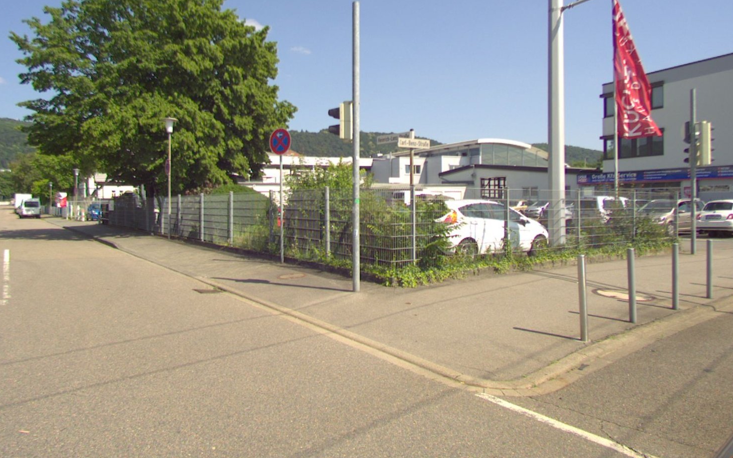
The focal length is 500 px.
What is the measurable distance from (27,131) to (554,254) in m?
20.6

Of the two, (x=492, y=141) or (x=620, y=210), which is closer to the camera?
(x=620, y=210)

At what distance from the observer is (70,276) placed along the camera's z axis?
9974mm

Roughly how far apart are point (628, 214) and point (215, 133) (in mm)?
14826

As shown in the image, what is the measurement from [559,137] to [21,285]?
11458 mm

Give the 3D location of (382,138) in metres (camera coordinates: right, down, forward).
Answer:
(0.29, -1.65, 9.37)

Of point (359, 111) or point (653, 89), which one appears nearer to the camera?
point (359, 111)

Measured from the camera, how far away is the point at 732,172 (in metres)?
35.3

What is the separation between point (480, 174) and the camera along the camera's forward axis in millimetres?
57082

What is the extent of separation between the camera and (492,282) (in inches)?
348

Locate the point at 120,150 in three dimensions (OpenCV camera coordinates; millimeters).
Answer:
(-10505, -3242, 20228)

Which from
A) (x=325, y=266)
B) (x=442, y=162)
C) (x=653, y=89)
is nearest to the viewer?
(x=325, y=266)

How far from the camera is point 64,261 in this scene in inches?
507

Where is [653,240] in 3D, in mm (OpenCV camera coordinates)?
(7339, 257, 13660)

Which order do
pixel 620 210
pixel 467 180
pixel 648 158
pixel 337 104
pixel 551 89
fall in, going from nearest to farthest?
pixel 337 104 < pixel 551 89 < pixel 620 210 < pixel 648 158 < pixel 467 180

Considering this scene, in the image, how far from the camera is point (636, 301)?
7.80 meters

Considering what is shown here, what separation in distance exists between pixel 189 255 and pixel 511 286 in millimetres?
9264

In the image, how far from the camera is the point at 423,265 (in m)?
8.83

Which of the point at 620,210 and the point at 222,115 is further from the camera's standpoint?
the point at 222,115

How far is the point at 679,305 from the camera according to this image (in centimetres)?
775

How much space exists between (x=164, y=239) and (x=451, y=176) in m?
47.0

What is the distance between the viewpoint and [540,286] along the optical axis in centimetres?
875

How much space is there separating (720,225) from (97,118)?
86.3 ft
